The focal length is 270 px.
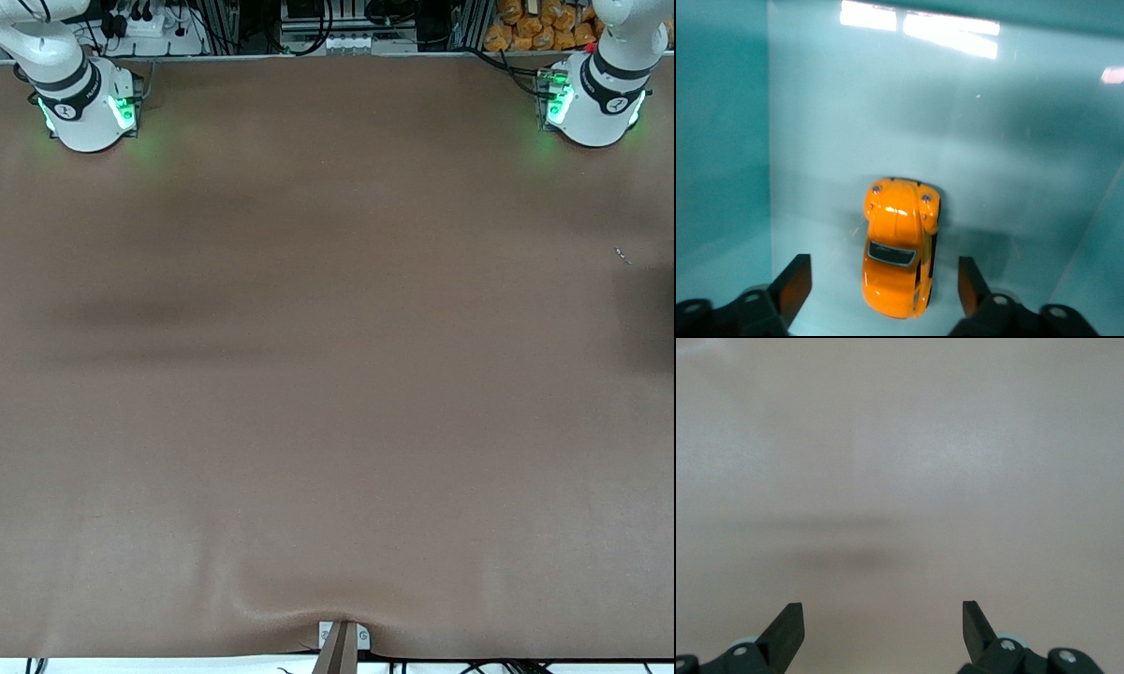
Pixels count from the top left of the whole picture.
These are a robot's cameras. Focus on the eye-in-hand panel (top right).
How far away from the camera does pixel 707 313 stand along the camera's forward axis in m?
0.101

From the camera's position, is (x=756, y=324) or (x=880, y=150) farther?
(x=880, y=150)

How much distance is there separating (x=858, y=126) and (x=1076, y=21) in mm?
129

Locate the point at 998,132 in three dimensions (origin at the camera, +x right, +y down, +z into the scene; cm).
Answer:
(5.5, -2.2, 15.6)

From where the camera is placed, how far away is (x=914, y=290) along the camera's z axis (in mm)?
160

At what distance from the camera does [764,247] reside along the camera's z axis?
220mm

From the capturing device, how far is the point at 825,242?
0.214 meters

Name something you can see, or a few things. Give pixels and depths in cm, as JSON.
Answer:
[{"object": "yellow beetle car", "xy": [898, 254], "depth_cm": 15.8}]

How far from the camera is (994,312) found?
0.100m

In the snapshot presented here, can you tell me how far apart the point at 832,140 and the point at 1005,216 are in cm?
12.4

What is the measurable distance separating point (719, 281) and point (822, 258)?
70 mm

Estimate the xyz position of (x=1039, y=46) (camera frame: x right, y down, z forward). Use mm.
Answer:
(70, -64, 138)

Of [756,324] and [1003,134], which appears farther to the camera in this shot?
[1003,134]

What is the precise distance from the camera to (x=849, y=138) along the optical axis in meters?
0.183

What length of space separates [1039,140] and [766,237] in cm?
21.2

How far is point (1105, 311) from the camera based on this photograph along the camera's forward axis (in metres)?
0.148

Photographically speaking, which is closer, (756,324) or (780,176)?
(756,324)

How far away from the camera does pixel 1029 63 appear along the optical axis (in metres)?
0.142
